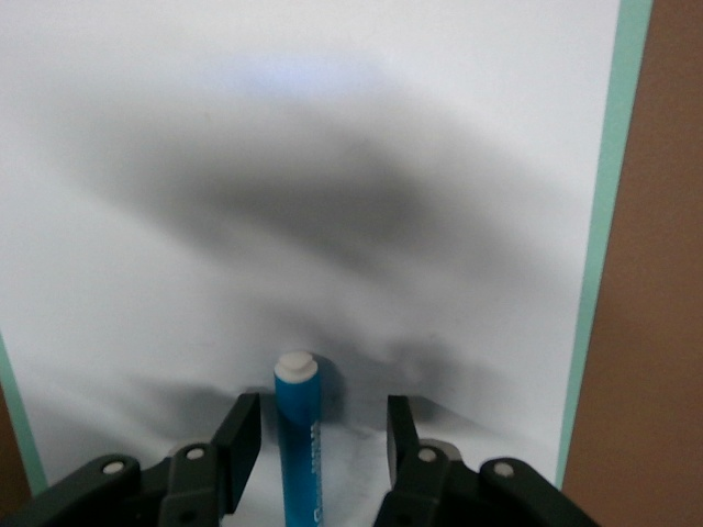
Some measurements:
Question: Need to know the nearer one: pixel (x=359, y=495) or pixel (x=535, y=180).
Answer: pixel (x=535, y=180)

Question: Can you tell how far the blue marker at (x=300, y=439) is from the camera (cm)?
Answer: ~15.1 centimeters

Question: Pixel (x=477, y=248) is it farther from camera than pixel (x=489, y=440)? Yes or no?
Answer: no

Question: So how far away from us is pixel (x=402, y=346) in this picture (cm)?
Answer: ~15.5 centimeters

